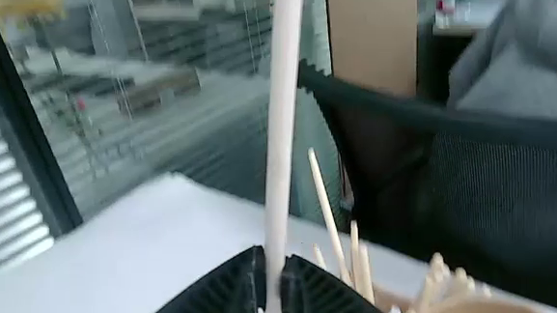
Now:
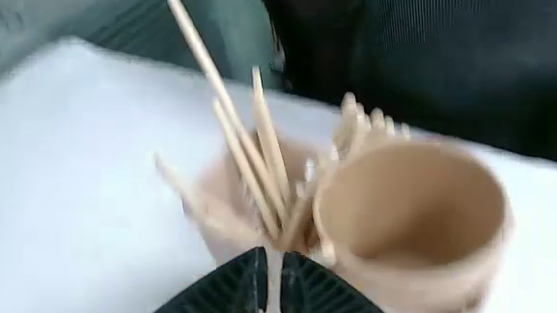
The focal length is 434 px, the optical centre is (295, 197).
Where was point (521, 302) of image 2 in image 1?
out of view
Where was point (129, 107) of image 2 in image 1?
[217, 235]
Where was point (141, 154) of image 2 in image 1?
hidden
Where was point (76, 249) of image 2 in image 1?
out of view
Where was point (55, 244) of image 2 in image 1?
out of view
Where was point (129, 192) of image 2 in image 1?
out of view
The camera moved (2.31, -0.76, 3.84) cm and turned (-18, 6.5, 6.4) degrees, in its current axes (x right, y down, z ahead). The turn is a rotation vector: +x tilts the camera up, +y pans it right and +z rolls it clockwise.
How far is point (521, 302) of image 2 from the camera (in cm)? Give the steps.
In image 1: out of view, so can't triangulate
Depth by eye ~ 32.5 cm
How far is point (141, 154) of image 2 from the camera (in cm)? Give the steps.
In image 1: hidden, so can't triangulate
Depth by eye ~ 46.7 cm
